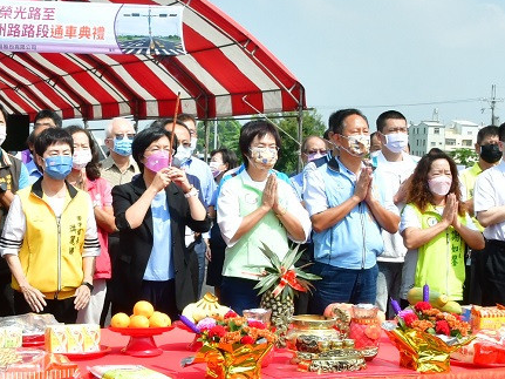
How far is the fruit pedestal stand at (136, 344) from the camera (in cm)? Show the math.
Opposite edges: (106, 328), (170, 329)
Actual span: about 24.3 cm
Apparent span = sqrt((170 - 106)^2 + (329 - 328)^2) = 64 px
Focal length: about 930 px
Depth = focal length * actual span / apparent span = 930 * 24.3 / 64 = 353.1 cm
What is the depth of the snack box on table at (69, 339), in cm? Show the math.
Opposite edges: (45, 338), (101, 338)
Actual span: about 20.6 cm
Apparent span = 101 - 45 = 56 px
Depth = focal length * actual span / apparent span = 930 * 20.6 / 56 = 342.1 cm
